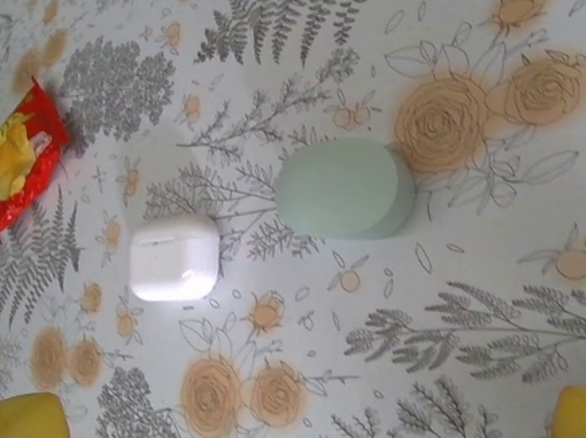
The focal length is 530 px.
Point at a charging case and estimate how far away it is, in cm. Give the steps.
Position in the image: (173, 251)
Opposite edges: (174, 217), (174, 299)
Span in the image = 299 - 217 = 82 px
Actual span ≈ 4.2 cm
Depth = focal length × actual span / span in the image = 530 × 4.2 / 82 = 27.1 cm
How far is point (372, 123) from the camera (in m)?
0.240
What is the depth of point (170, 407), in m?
0.278
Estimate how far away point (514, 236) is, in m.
0.197
